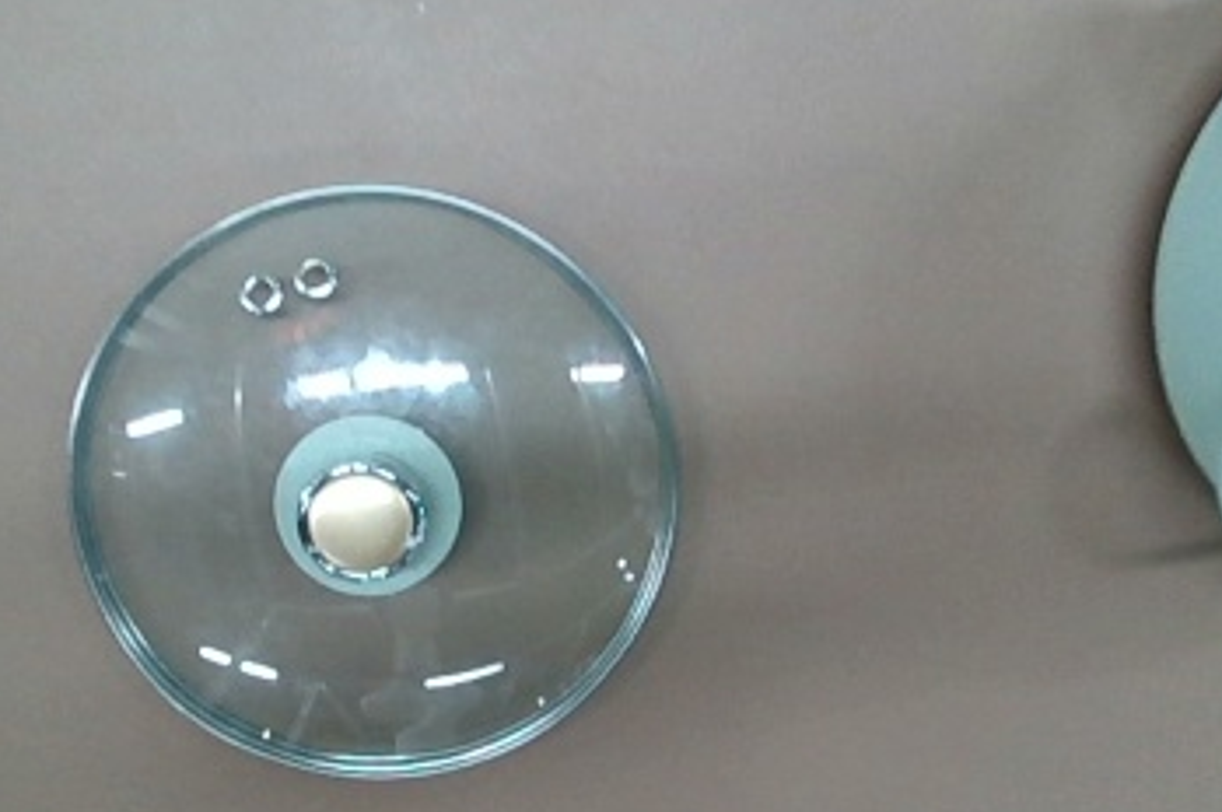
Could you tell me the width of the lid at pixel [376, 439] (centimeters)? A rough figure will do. 24 centimetres.
